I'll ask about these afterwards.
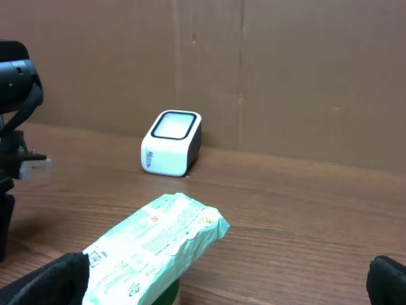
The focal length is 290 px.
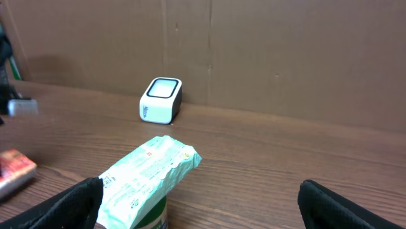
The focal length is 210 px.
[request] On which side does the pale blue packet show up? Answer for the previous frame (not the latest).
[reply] Left.
